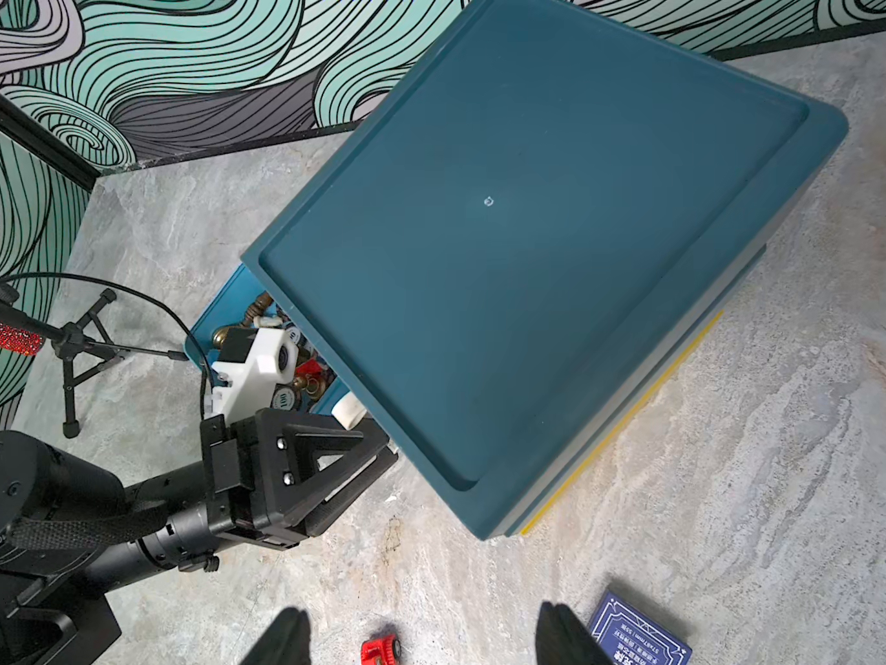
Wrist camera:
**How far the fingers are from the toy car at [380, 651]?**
30.6 cm

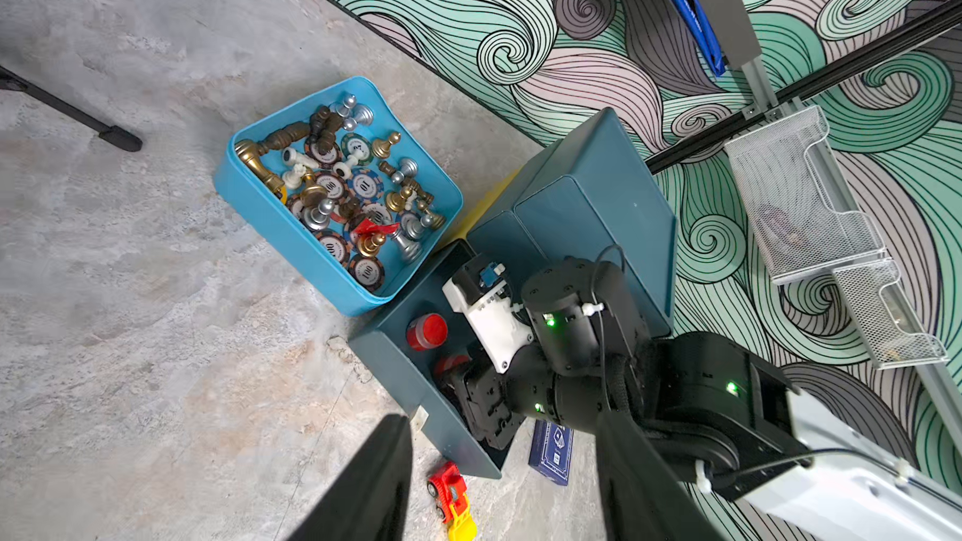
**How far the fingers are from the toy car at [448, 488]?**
32.6 cm

